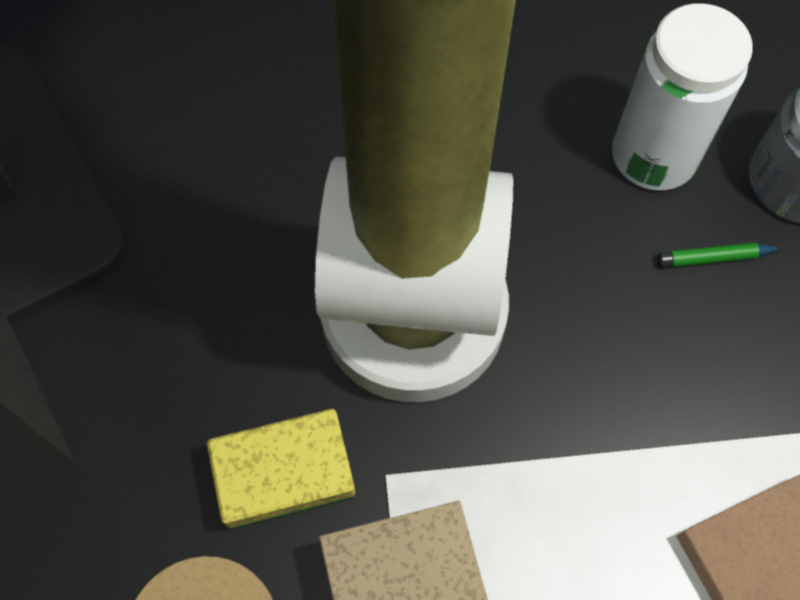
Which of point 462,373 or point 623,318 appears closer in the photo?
point 462,373

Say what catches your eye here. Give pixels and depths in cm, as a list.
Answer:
- marker (713,254): 72.1 cm

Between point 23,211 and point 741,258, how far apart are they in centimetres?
52.0

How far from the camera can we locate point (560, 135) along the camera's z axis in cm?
77.3

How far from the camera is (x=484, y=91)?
0.431 meters

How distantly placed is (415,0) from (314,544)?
1.300 feet

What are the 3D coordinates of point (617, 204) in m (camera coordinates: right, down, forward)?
(0.161, -0.071, 0.750)

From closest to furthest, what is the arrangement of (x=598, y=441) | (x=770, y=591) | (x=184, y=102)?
(x=770, y=591) → (x=598, y=441) → (x=184, y=102)

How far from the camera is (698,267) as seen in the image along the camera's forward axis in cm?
72.9

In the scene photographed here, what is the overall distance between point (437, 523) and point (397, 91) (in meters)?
0.305

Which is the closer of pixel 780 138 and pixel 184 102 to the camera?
pixel 780 138

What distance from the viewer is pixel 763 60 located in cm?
79.9

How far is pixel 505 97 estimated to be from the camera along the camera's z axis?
78.6cm

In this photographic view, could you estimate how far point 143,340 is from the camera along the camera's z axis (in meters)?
0.708

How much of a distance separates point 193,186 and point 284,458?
0.230 metres

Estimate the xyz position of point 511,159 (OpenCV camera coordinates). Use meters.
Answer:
(0.084, -0.106, 0.765)

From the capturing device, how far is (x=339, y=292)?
1.888 ft

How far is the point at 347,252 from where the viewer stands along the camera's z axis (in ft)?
1.853
